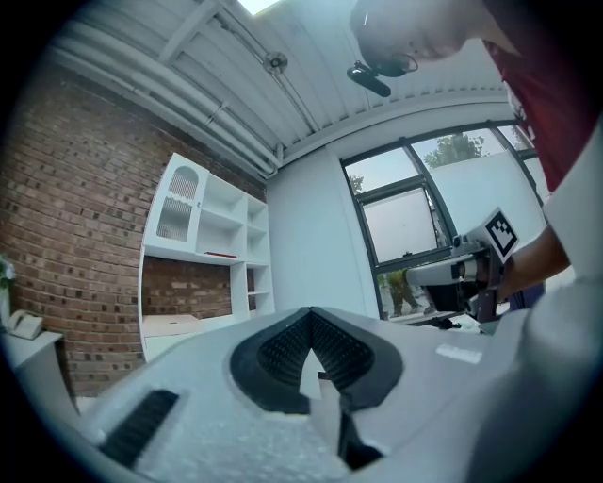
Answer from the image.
Between pixel [233, 229] and pixel [190, 191], the more distant from the lens is pixel [233, 229].
The distance of pixel [330, 261] from pixel [221, 150] is about 202 cm.
From where the picture was taken, pixel [330, 261] is about 153 cm away.
